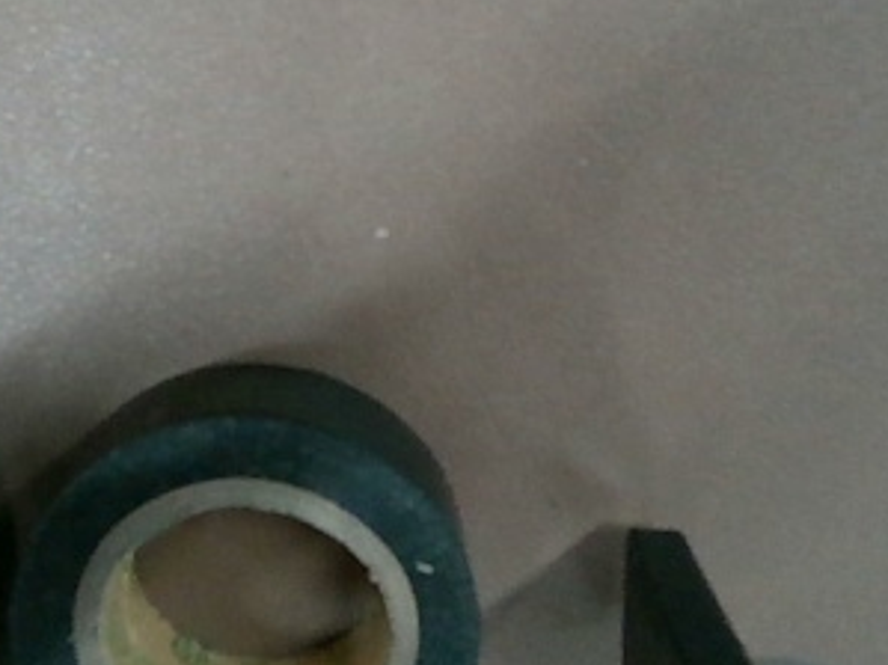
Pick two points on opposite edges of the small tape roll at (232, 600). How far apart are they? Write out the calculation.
Actual size ≈ 5.1 cm
Edge pixels: (17, 654), (460, 543)
Size in the image = √((460 - 17)² + (654 - 543)²) = 457 px
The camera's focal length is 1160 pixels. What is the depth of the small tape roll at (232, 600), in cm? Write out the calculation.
Distance = focal length · actual size / size in the image = 1160 · 5.1 / 457 = 12.9 cm
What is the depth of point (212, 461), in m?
0.124
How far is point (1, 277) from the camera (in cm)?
14.0
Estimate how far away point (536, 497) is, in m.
0.148
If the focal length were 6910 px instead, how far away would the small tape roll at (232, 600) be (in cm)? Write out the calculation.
Distance = focal length · actual size / size in the image = 6910 · 5.1 / 457 = 77.1 cm
